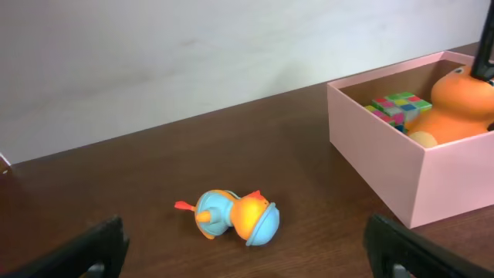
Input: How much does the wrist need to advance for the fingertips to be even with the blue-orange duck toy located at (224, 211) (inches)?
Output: 6 inches
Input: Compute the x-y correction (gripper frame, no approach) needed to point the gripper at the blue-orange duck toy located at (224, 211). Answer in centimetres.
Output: left by 3 centimetres; down by 12 centimetres
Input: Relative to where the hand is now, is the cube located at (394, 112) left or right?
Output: right
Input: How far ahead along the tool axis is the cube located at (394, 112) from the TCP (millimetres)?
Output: 253 millimetres
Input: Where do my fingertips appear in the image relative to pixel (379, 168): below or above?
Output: below
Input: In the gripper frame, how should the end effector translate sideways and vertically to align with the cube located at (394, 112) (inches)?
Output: right by 8 inches; down by 2 inches
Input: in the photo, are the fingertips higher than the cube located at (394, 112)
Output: no
